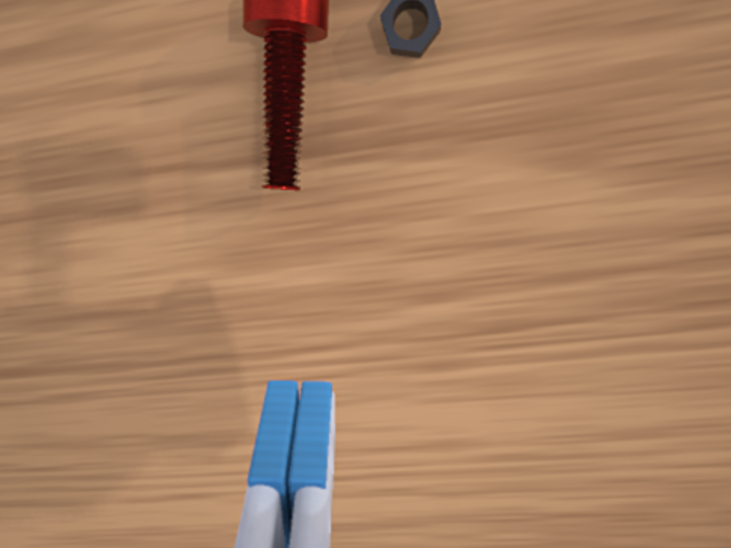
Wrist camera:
Query: How far apart sideways are the gripper tips and the nut, and in what direction? I need it in centimeters.
Result: 2.6 centimetres right
Query: Moving forward 5 centimetres along where it's aimed, does the hand stay short of the bolt?
Result: yes
Query: how far left or right do the fingers have to go to be in line with the bolt
I need it in centimeters.
Result: 1.5 centimetres left
Query: After a 10 centimetres push forward along its pointing axis, is the end effector still shy of the nut?
Result: yes
Query: How far is the fingertip position from the spot at [532, 71]? I need it in centimeters.
Result: 16.3 centimetres
Query: Which way is the spot at [219, 449], left or right of the gripper jaws?
Result: left
Query: Tell me how far into the scene the spot at [219, 449] sits, measured from the camera. I need it in centimeters.
Result: 25.4 centimetres
